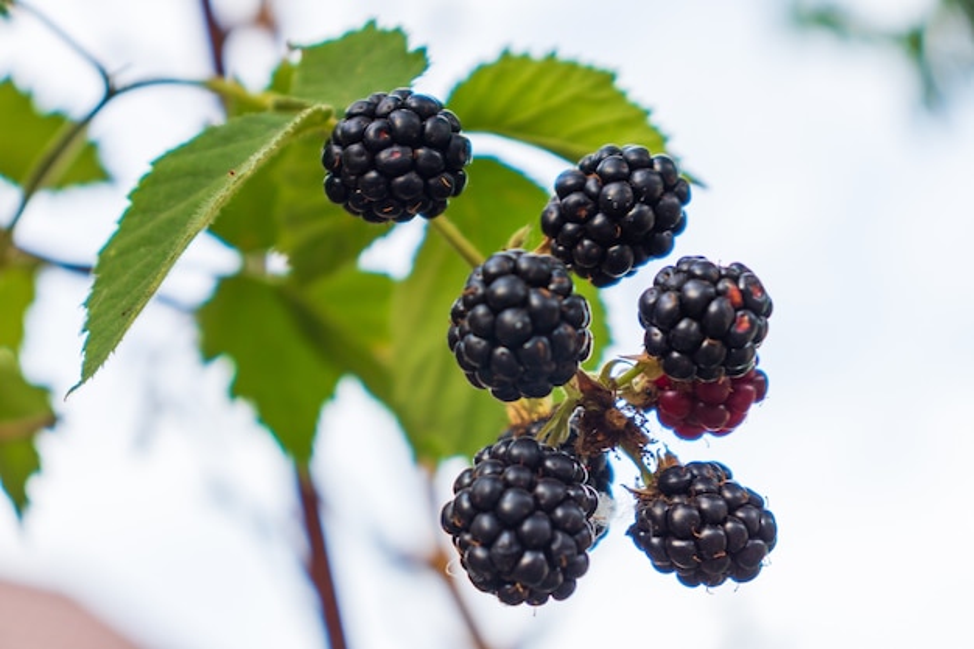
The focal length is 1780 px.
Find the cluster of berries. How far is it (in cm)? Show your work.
Pixel: (551, 341)
Edges: (406, 89), (700, 584)
Size in pixels = sqrt((700 - 406)^2 + (584 - 89)^2) = 576 px
Real size: about 7.2 cm
Depth = focal length * real size / size in pixels = 1780 * 7.2 / 576 = 22.2 cm
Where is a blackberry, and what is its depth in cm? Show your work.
Pixel: (522, 522)
Edges: (511, 438), (534, 604)
Size in pixels = sqrt((534 - 511)^2 + (604 - 438)^2) = 168 px
Real size: about 2.0 cm
Depth = focal length * real size / size in pixels = 1780 * 2.0 / 168 = 21.2 cm
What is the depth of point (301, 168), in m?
0.283
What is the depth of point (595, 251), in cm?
22.5
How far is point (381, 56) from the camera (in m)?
0.263
